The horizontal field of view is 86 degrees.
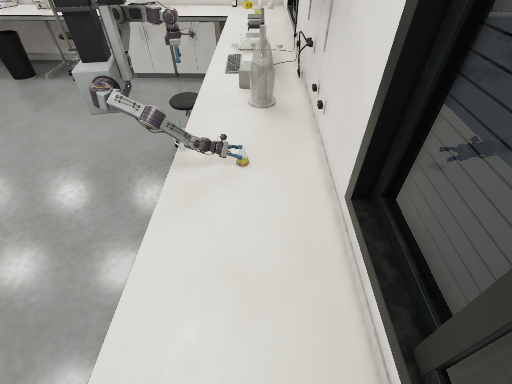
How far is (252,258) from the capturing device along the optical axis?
1.02 meters

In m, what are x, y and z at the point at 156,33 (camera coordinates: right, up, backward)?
(-1.447, 2.304, -4.009)

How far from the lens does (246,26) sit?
340.6cm

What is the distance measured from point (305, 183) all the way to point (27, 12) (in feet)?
16.61

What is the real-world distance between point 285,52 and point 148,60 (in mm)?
2596

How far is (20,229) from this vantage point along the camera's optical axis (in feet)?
7.38

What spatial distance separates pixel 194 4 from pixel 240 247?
4.61 m

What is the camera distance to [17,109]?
3.73m

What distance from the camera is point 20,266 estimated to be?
200.5 cm

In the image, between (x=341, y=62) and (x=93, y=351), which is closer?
(x=341, y=62)

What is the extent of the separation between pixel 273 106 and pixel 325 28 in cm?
55.8

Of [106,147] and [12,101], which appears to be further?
[12,101]

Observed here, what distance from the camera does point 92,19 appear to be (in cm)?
115.3

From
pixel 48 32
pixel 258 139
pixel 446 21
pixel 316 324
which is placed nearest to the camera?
pixel 446 21

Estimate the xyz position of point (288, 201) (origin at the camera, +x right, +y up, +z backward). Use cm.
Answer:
(14.5, -4.2, -122.9)

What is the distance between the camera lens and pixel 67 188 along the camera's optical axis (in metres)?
2.60

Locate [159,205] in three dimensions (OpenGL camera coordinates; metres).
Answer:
(-0.424, -0.059, -1.210)

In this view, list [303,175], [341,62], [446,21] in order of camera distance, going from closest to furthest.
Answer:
[446,21]
[341,62]
[303,175]

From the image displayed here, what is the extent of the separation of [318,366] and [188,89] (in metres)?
4.17

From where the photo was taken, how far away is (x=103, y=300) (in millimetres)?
1823

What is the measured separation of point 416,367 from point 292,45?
9.666ft

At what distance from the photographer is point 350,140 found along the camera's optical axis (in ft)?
3.46

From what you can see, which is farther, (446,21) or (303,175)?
(303,175)
